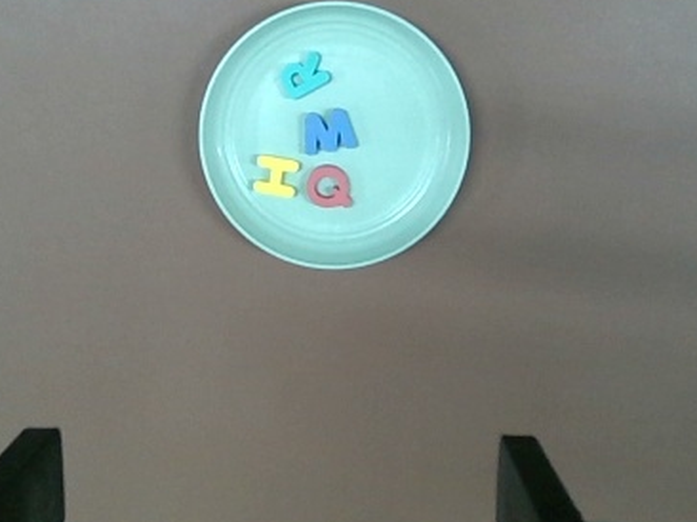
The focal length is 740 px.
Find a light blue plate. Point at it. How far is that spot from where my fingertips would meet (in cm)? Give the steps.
Where the fingertips would meet: at (281, 472), depth: about 16.4 cm
Light blue plate: at (379, 71), depth: about 55.5 cm
Ahead = object depth - fingertip depth = 55.5 - 16.4 = 39.1 cm
Right of the fingertips: about 4.9 cm
Down from the fingertips: about -15.3 cm
Total distance = sqrt(ahead^2 + right^2 + down^2) = sqrt(39.1^2 + 4.9^2 + (-15.3)^2) = 42.3 cm
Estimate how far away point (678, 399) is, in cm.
62.4
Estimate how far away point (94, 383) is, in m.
0.62
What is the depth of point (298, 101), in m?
0.56
